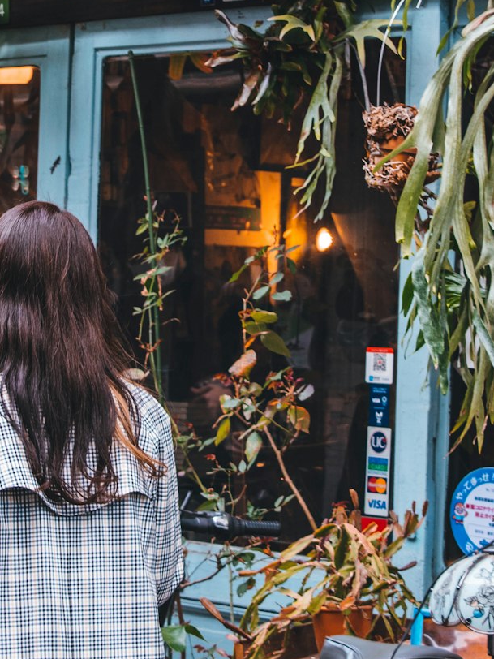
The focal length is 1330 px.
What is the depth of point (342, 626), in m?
4.066
